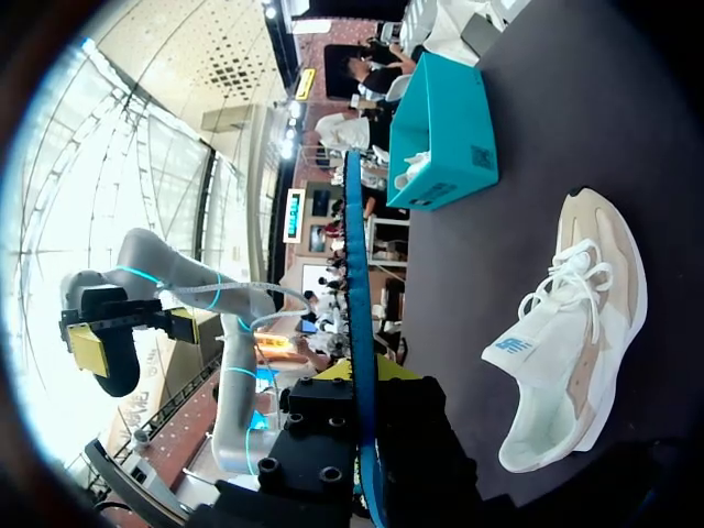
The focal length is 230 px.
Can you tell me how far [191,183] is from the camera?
430.0 centimetres

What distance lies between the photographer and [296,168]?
20.546 feet

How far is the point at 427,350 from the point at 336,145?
8.106 feet

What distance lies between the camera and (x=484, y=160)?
0.344 meters

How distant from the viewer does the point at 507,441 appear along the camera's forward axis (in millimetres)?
151

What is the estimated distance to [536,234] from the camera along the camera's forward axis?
0.883 feet

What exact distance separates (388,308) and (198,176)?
579.5 centimetres

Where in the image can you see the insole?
[355, 275]

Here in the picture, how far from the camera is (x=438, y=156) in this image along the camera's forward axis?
33.4 centimetres

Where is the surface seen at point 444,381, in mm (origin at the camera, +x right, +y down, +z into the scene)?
(197, 283, 523)

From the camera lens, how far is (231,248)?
5950 mm

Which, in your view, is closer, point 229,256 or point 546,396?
point 546,396

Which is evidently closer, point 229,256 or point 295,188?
point 229,256

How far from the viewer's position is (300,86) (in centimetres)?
447.9

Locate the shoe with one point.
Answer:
(571, 329)

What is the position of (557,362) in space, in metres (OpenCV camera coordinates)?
(0.121, 0.059, 0.103)

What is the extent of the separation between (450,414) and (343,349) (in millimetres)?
3699

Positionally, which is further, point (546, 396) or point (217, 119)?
point (217, 119)

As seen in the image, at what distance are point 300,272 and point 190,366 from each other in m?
4.335
